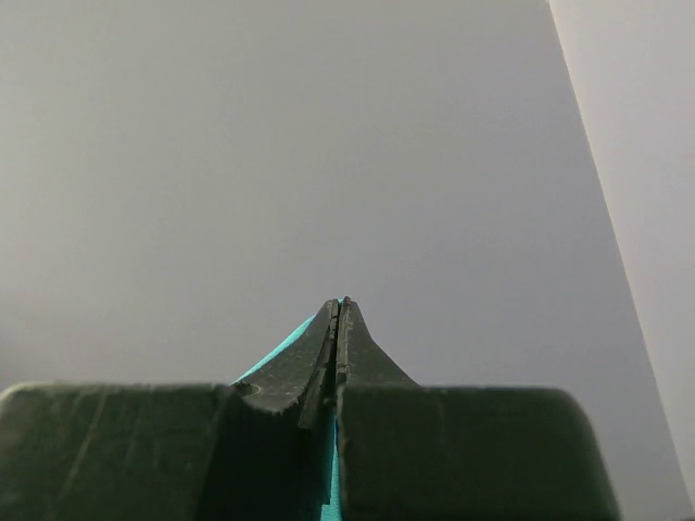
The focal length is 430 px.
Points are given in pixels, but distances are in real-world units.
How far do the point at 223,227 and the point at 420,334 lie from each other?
0.376 metres

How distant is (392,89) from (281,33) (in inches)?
7.30

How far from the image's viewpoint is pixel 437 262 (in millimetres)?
683

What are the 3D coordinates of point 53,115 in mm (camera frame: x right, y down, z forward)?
(-502, -237, 700)

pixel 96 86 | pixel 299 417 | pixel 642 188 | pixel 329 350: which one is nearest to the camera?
pixel 299 417

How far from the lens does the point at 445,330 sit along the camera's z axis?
2.323 feet

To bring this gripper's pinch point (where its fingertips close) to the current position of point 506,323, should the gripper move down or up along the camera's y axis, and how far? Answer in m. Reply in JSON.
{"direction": "down", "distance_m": 0.088}

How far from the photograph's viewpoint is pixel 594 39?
515mm

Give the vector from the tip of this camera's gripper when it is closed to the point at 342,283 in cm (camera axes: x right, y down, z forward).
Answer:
(-1.7, 2.4, 56.2)

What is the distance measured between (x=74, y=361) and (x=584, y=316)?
0.925 metres

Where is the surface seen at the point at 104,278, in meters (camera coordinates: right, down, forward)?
(-0.453, 0.036, 0.763)

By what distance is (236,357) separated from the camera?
2.524ft

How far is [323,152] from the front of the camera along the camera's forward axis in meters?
0.665

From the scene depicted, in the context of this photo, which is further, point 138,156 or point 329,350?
point 138,156

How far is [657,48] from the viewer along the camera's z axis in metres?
0.406

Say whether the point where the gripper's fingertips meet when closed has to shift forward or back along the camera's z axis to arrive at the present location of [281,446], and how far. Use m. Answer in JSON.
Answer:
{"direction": "back", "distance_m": 0.099}

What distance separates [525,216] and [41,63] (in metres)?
0.805

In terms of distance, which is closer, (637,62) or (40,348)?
(637,62)

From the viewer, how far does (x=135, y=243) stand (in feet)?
2.424

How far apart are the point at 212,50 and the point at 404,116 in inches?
12.24

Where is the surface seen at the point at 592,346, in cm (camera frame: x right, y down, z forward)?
(37.9, 14.2, 68.1)

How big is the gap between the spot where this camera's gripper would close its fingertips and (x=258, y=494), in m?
0.103

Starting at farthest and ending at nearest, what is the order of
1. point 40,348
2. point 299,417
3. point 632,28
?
1. point 40,348
2. point 632,28
3. point 299,417

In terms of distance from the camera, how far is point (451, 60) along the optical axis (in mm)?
613

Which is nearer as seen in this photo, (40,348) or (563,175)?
(563,175)

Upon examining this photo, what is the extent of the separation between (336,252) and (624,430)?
56.6cm

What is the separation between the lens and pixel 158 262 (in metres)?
0.742
